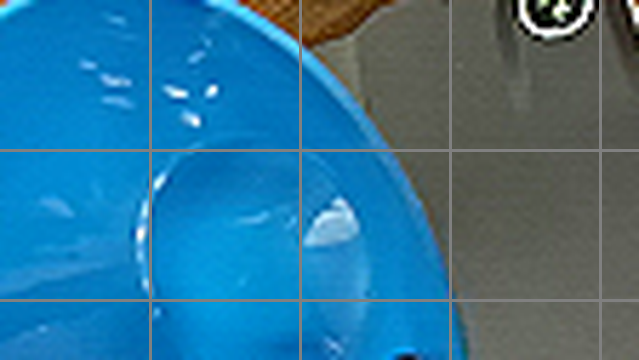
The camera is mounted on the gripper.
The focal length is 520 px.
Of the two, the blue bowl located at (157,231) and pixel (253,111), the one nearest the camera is pixel (253,111).
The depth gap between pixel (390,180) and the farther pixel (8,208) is 0.063 m.
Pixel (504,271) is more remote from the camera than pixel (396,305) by 0.250 m.
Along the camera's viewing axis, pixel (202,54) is 0.138 m out.
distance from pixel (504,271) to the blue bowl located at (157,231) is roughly 0.295 m
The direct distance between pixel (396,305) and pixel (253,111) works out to 0.071 m.
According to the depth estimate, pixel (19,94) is 0.155 m from the camera.
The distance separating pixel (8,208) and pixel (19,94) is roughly 0.040 m.
